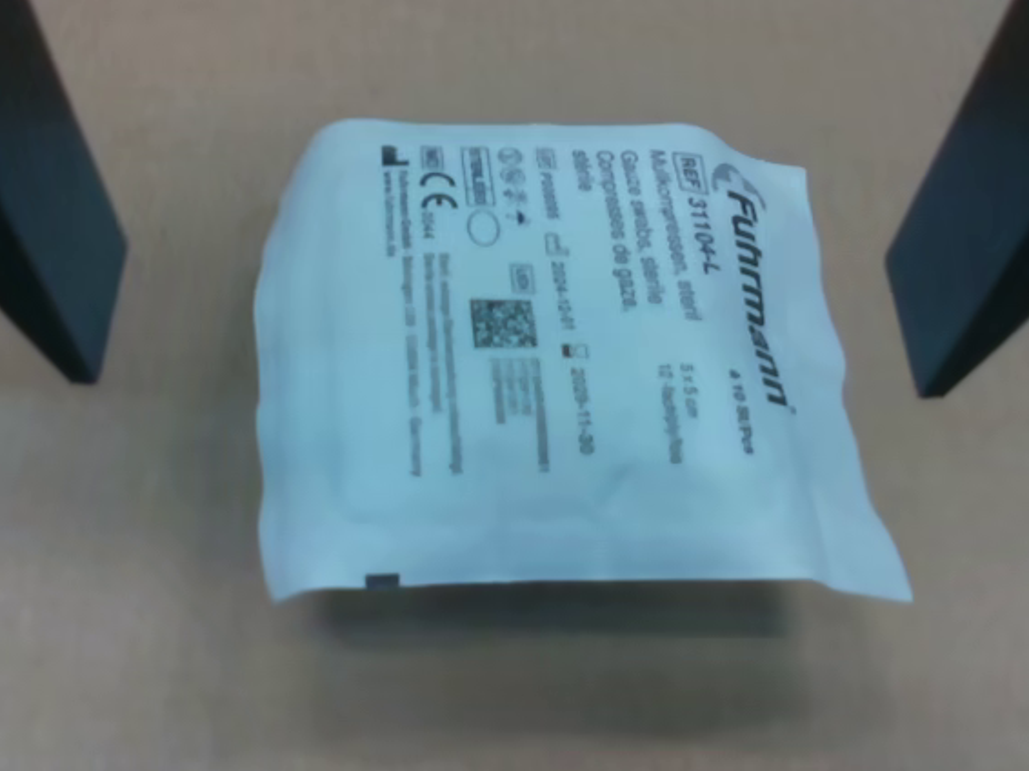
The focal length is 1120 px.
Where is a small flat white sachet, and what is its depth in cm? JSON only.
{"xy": [564, 371], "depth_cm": 14.2}
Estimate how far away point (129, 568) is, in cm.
15.4
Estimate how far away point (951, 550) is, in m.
0.174
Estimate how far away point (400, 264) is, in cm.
14.8
